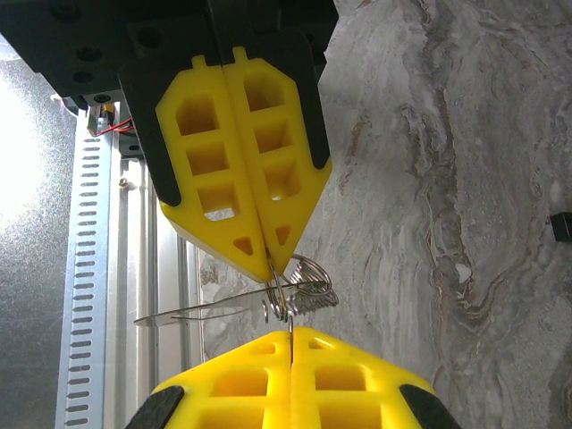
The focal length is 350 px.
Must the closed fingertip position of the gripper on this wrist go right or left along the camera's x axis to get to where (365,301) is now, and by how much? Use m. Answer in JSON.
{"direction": "right", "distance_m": 0.082}

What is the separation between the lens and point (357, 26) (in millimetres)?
492

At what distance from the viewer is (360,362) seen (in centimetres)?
7.2

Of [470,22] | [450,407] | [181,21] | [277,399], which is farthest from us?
[470,22]

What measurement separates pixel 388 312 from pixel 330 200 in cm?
13.7

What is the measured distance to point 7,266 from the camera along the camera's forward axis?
13.44 inches

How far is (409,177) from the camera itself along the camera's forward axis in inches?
16.72

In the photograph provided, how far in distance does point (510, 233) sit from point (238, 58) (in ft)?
1.416

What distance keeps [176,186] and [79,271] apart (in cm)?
31.6

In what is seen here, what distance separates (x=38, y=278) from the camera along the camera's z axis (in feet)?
1.121

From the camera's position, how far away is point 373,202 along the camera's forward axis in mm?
408

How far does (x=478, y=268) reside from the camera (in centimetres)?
39.7

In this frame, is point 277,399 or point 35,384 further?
point 35,384

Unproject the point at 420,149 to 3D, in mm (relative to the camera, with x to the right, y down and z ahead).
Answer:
(168, -82, 439)

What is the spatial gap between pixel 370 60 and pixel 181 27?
1.428 feet

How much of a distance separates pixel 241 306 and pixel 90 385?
6.05 inches

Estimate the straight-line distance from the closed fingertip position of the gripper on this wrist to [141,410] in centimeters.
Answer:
4.4

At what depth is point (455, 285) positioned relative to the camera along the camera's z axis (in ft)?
1.271

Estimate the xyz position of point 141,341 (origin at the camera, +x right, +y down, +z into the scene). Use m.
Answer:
(-0.140, 0.122, 0.334)

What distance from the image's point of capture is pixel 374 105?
0.452 m

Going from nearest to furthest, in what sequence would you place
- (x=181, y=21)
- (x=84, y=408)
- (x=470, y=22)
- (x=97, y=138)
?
(x=181, y=21)
(x=84, y=408)
(x=97, y=138)
(x=470, y=22)

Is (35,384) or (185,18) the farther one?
(35,384)

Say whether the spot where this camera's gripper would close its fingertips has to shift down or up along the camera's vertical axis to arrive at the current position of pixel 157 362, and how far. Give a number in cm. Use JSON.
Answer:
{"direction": "down", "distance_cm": 10.5}

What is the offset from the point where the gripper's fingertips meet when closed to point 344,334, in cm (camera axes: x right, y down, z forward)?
(5.8, 8.8, 26.4)

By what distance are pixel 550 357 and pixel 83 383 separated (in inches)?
18.74

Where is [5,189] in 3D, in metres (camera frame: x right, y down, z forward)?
(-0.297, -0.026, 0.365)

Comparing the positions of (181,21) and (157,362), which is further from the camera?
(157,362)
